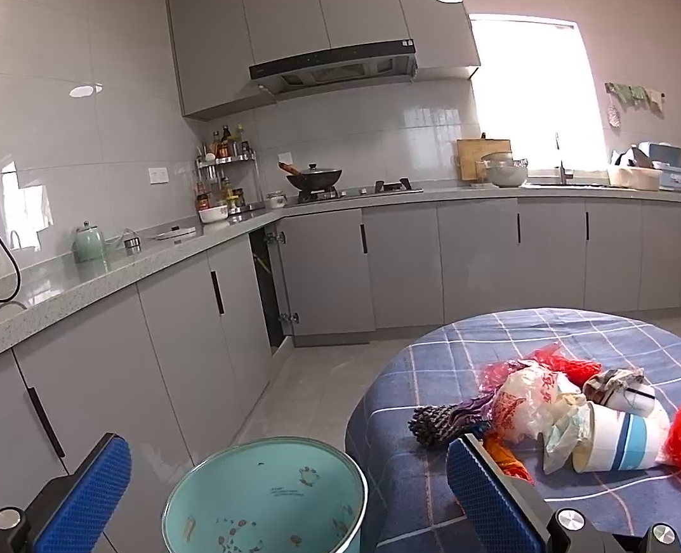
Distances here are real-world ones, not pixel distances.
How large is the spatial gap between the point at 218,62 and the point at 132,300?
1.884 metres

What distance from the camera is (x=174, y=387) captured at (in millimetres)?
947

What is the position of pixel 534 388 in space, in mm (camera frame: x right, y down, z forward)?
(193, 101, 338)

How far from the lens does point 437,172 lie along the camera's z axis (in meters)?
2.420

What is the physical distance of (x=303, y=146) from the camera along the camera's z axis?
2.475 metres

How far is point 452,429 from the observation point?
0.365 m

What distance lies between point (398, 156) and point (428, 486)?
2.330m

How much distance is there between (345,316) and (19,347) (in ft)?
5.700

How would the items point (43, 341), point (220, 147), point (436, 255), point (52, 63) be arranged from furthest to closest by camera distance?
point (220, 147) > point (436, 255) > point (52, 63) > point (43, 341)

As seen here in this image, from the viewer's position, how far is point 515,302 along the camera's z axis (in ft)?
6.521

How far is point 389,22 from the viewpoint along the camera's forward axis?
190.6cm

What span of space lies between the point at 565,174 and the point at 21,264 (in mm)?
2866

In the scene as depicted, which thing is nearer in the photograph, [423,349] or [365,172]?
[423,349]

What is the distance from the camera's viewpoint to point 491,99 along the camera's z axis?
2.261m

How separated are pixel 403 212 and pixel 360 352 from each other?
768mm

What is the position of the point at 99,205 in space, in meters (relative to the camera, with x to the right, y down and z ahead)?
(-1.012, -0.339, 1.431)

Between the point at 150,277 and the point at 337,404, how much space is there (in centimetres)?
99.4

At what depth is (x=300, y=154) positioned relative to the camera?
2489mm

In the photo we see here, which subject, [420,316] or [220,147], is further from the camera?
[220,147]

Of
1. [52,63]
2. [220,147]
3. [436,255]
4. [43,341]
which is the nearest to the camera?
[43,341]

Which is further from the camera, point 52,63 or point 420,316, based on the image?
point 420,316

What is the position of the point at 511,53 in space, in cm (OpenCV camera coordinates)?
(119.3, -153.2, 216.3)

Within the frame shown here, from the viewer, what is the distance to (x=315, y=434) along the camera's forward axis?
54.88 inches
